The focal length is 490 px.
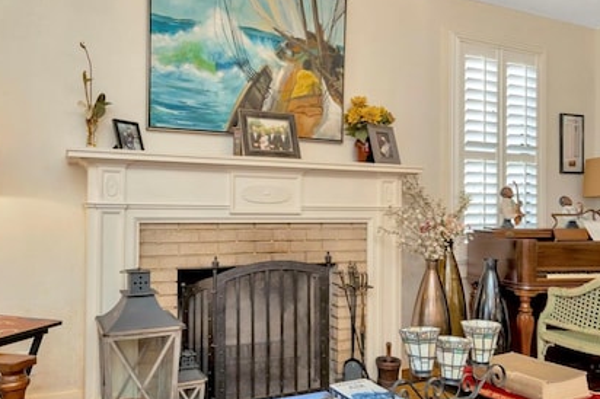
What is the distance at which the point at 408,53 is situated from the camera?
3.48 m

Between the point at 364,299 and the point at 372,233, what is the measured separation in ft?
1.33

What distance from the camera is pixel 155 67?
2.70 m

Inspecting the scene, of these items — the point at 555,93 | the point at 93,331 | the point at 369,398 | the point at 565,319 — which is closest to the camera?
the point at 369,398

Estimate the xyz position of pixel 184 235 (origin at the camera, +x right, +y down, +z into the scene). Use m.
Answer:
(-0.63, 0.19, 2.60)

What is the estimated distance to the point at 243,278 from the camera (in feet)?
8.72

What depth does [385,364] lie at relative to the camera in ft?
9.29

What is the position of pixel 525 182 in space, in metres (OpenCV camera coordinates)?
(1.75, -0.12, 3.87)

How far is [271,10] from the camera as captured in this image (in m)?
3.02

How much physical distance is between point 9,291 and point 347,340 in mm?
1894

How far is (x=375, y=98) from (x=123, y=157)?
1.77 m

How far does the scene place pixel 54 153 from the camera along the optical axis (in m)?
2.48

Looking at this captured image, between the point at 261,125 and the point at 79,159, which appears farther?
the point at 261,125

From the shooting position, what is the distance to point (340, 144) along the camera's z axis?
3188mm

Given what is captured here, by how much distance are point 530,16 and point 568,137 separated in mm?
1006

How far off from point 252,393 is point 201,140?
57.8 inches

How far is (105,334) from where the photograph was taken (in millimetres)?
2016

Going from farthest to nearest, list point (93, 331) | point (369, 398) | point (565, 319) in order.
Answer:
point (565, 319)
point (93, 331)
point (369, 398)

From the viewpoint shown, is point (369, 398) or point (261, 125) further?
point (261, 125)

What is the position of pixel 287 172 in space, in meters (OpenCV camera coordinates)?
(-0.07, -0.15, 2.75)

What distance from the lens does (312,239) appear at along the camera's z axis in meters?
2.94

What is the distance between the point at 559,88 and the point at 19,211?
400 centimetres

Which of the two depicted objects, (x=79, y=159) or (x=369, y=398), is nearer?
(x=369, y=398)
